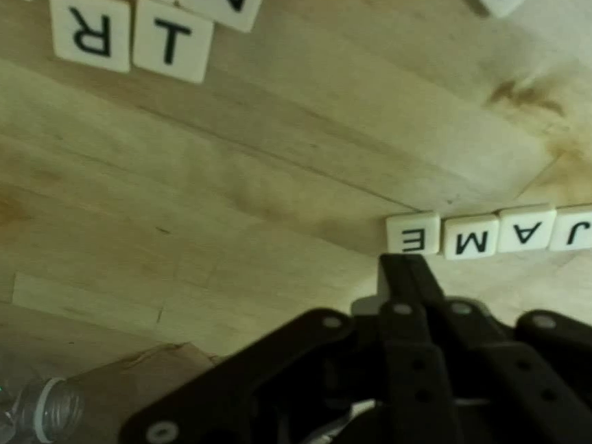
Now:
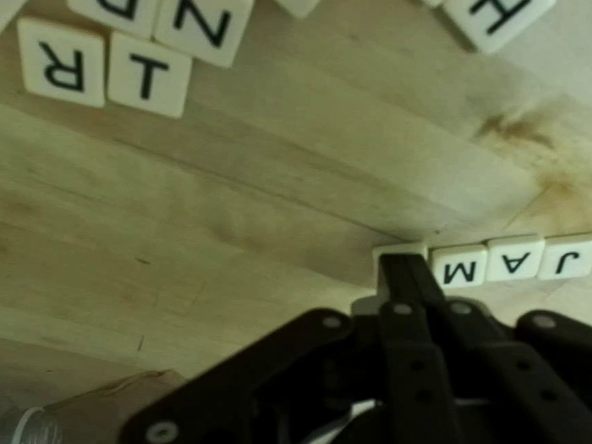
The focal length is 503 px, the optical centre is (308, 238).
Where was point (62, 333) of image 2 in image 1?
[84, 303]
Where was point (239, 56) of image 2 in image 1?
[259, 20]
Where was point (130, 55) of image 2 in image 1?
[155, 20]
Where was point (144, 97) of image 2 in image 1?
[167, 62]
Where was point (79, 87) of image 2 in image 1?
[106, 52]
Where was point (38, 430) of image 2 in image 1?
[60, 399]
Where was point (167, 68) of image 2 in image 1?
[190, 32]
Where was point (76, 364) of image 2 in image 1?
[97, 336]
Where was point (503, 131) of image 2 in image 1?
[514, 97]
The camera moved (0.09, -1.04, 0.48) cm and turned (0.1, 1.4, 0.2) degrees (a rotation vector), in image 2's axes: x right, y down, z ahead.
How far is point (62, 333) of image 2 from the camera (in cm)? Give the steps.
Match in image 1: (84, 303)
Lens distortion: small
With the camera's turn undone = (84, 303) rotated by (-0.1, -1.4, -0.2) degrees = (69, 305)
Disparity in y = 305 - 333 = -28 px
Pixels from centre = 305 - 238 = 67 px
Depth = (focal length × move down - pixels from centre × move ahead) / disparity = (503 × (-1.04) - 67 × 0.48) / (-28) = (-523.12 - 32.16) / (-28) = -555.28 / (-28) = 19.8 cm
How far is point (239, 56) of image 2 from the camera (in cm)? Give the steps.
Match in image 1: (259, 20)
Lens distortion: small
With the camera's turn undone = (259, 20) rotated by (-0.1, -1.4, -0.2) degrees = (246, 21)
Disparity in y = 21 - 56 = -35 px
Pixels from centre = 21 - 238 = -217 px
Depth = (focal length × move down - pixels from centre × move ahead) / disparity = (503 × (-1.04) - (-217) × 0.48) / (-35) = (-523.12 - (-104.16)) / (-35) = -418.96 / (-35) = 12.0 cm
